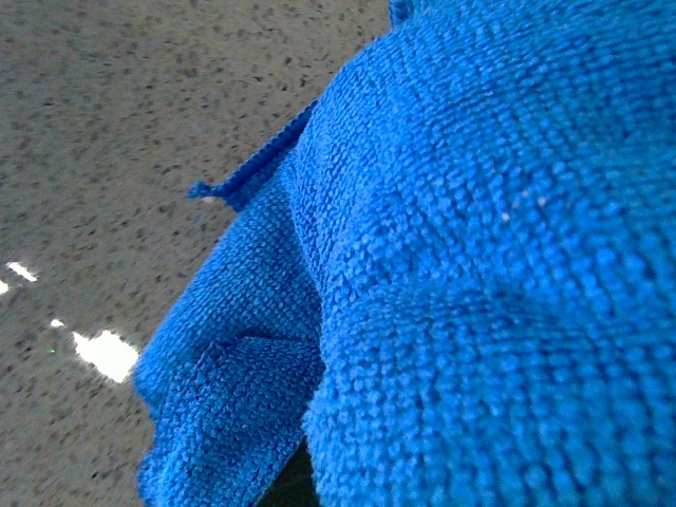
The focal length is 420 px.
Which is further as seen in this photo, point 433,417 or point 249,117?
point 249,117

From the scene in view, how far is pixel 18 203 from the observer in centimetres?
14.1

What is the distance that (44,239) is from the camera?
5.49 inches

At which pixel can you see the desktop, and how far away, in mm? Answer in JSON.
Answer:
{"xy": [107, 127], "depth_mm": 137}

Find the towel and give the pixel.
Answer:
[475,265]

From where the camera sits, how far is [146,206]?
0.442ft

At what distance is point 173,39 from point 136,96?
0.022m

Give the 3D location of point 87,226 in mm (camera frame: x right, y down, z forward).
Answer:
(-83, -11, 137)

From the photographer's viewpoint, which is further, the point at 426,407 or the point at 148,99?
the point at 148,99

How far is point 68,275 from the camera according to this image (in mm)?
138

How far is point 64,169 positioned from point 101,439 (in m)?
0.091

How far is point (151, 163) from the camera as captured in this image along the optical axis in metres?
0.135

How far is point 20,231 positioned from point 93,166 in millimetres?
34

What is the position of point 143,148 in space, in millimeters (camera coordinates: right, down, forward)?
(-63, -36, 136)

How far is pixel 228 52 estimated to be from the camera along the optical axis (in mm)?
134

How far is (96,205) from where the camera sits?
0.137 m

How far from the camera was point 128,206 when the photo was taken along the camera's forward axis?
0.136 metres

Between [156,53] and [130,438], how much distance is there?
0.126 meters
